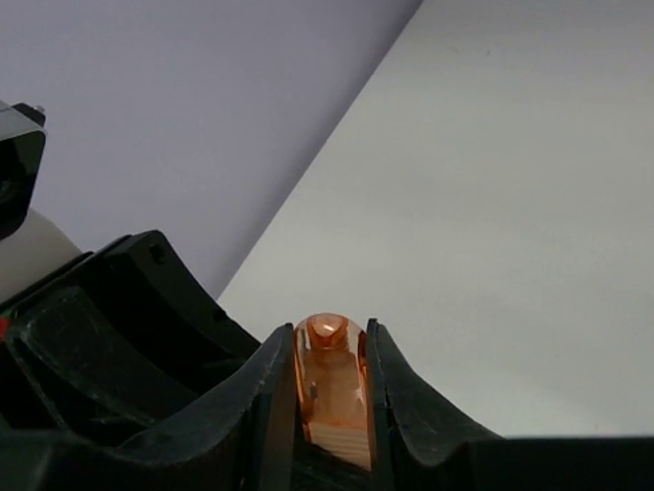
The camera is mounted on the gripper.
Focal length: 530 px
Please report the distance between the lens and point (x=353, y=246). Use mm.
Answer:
Around 545 mm
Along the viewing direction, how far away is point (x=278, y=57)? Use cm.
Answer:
Around 66.8 cm
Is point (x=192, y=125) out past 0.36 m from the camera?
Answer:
Yep
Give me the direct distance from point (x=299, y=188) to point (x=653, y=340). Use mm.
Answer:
Around 450 mm
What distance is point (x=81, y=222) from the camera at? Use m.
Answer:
Around 0.598 m
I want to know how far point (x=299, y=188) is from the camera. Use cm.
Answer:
Around 67.2 cm
